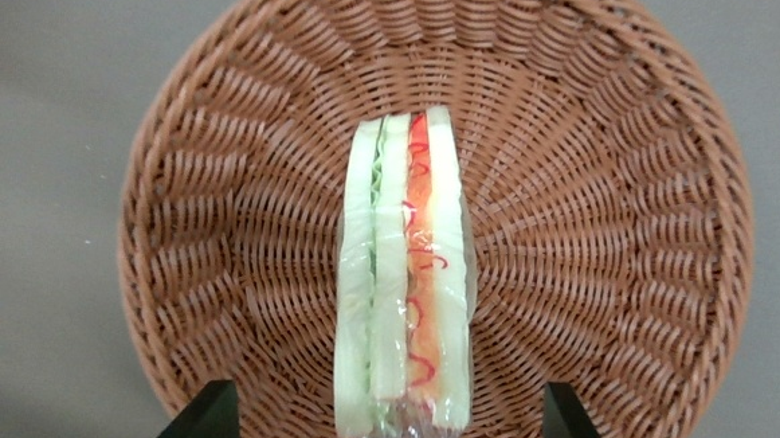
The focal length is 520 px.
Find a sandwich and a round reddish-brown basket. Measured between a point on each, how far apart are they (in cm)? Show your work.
Sandwich: at (404, 298), depth: about 18.7 cm
Round reddish-brown basket: at (604, 231), depth: about 27.9 cm
Offset across the image: about 10.5 cm
Depth offset = 27.9 - 18.7 = 9.2 cm
Distance = sqrt(offset across the image^2 + depth offset^2) = sqrt(10.5^2 + 9.2^2) = 14.0 cm
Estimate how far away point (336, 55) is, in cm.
26.3
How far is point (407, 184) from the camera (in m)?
0.21
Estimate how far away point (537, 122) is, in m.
0.27
